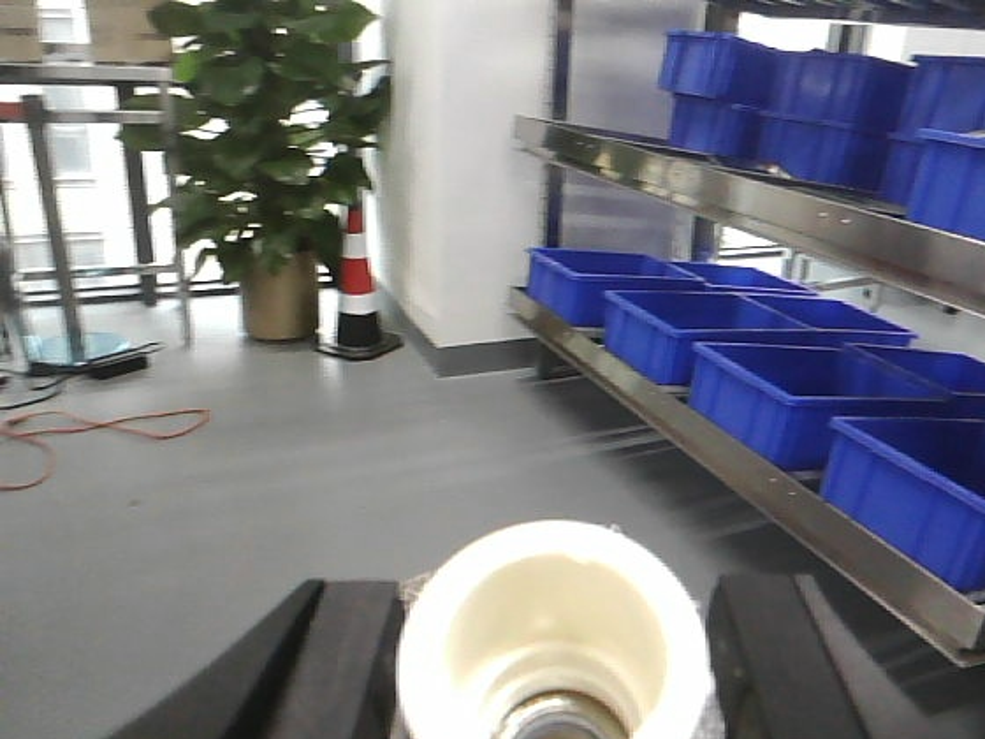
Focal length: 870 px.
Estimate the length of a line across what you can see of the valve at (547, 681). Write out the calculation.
Actual size ≈ 3.7 cm
Edge pixels: (396, 681), (713, 681)
Size in pixels = 713 − 396 = 317 px
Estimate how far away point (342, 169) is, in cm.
297.6
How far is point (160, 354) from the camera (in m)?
2.967
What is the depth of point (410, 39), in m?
2.784
